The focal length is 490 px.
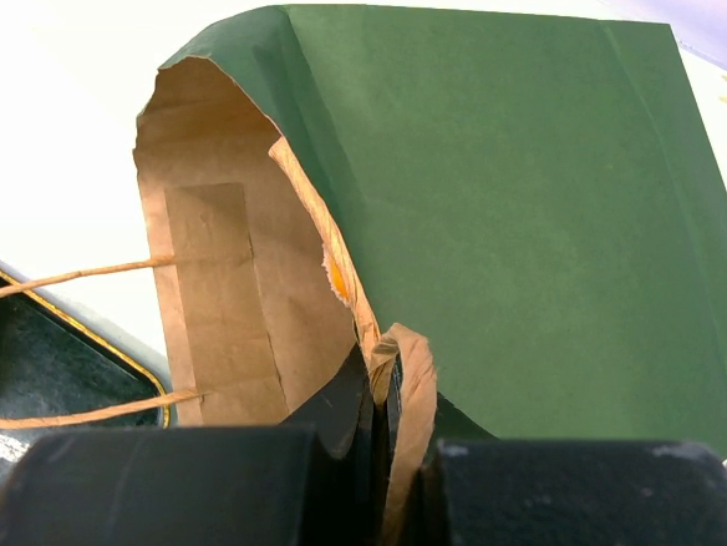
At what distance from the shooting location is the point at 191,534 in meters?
0.030

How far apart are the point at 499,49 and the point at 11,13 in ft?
1.014

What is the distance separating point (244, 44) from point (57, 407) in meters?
0.240

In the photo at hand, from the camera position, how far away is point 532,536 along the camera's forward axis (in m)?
0.029

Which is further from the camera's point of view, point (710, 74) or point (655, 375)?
point (710, 74)

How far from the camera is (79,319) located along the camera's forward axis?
0.288 meters

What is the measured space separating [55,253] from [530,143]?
271 millimetres

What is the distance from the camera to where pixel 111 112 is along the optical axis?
1.024 ft

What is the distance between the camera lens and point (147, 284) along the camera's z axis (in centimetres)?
29.7

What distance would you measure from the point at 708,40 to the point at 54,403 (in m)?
0.549

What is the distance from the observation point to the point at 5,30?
0.311 metres

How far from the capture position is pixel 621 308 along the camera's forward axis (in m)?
0.194

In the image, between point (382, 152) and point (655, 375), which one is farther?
point (655, 375)

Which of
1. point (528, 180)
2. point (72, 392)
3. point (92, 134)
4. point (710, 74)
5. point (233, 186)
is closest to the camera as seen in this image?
point (528, 180)

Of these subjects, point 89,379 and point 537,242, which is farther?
point 89,379

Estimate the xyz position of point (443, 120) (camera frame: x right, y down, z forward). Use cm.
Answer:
(3.0, -5.6, 17.9)

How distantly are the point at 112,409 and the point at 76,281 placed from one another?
7.8cm

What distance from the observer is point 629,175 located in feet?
0.687

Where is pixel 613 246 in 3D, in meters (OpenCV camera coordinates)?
(0.104, -0.011, 0.198)

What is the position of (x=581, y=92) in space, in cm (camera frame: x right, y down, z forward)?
(9.6, -7.9, 20.9)

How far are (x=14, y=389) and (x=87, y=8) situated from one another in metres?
0.241

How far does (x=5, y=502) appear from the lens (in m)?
0.033

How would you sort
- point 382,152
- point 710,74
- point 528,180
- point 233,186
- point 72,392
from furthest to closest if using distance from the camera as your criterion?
point 710,74 → point 72,392 → point 233,186 → point 528,180 → point 382,152
